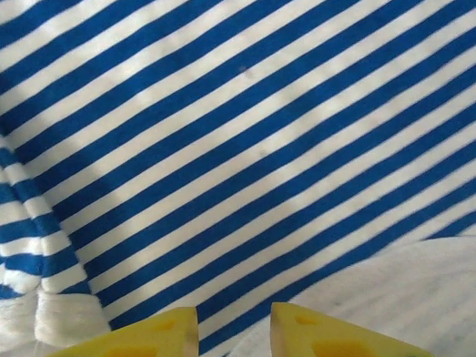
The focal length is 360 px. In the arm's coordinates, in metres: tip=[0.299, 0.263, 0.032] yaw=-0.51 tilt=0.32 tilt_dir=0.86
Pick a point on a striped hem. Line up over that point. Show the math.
Striped hem: pixel (22, 214)
Spot straight below the gripper: (230, 294)
Gap right in the image ≈ -0.060 m
Gap up in the image ≈ 0.027 m
Image right, in the arm's axes = (cos(yaw), sin(yaw)) = (cos(-0.51), sin(-0.51)) = (0.873, -0.488)
Image up, in the arm's axes = (-sin(yaw), cos(yaw)) = (0.488, 0.873)
Move = gap right × image right + gap up × image up = -0.060 × (0.873, -0.488) + 0.027 × (0.488, 0.873) = (-0.039, 0.053) m
Target = tip + move = (0.299, 0.263) + (-0.039, 0.053) = (0.260, 0.316) m
Distance to move = √((-0.039)² + 0.053²) = 0.066 m
Lined up to begin with (within 0.02 m)? 0.066 ≥ 0.02, so no
